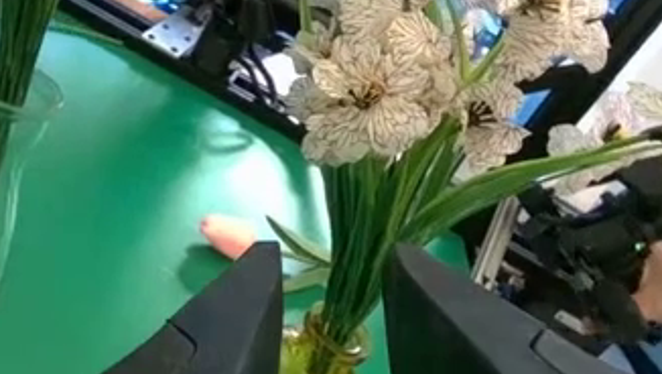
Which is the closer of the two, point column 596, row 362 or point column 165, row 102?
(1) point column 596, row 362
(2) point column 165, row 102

(1)

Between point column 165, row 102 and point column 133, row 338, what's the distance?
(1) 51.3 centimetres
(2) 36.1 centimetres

(2)

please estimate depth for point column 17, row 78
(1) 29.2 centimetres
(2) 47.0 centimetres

(1)

